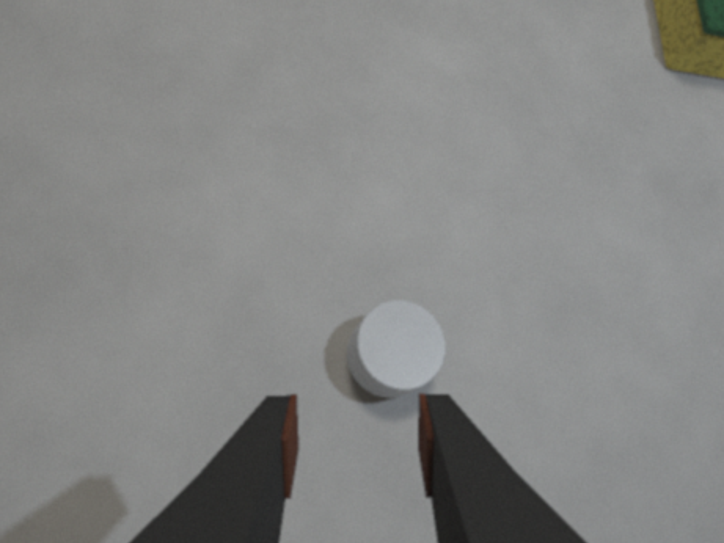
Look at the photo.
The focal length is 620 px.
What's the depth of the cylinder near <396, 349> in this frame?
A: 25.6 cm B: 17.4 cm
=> A: 25.6 cm
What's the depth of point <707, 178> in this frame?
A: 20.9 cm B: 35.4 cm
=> B: 35.4 cm
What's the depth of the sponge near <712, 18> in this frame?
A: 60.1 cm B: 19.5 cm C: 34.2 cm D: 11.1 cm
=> C: 34.2 cm
